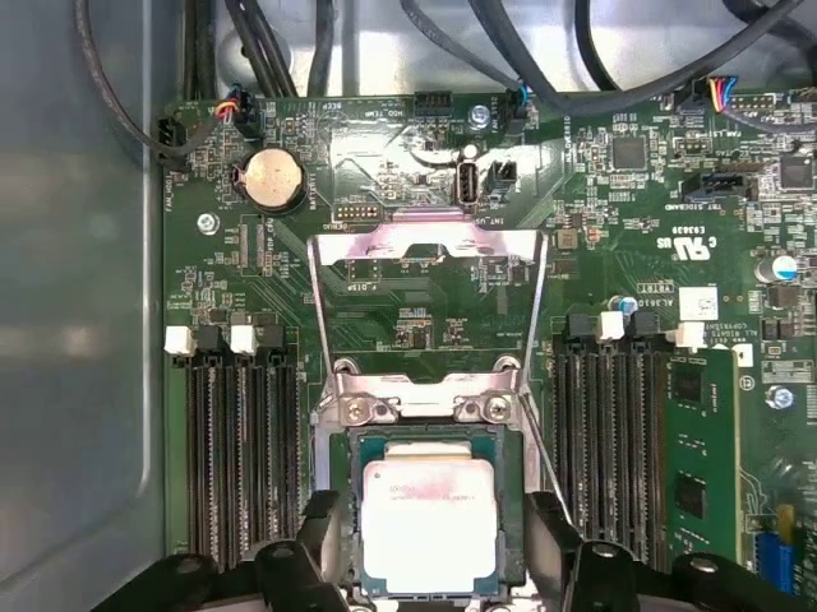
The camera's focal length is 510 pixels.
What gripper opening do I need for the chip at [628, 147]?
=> 12 mm
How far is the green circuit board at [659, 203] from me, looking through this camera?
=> 174 mm
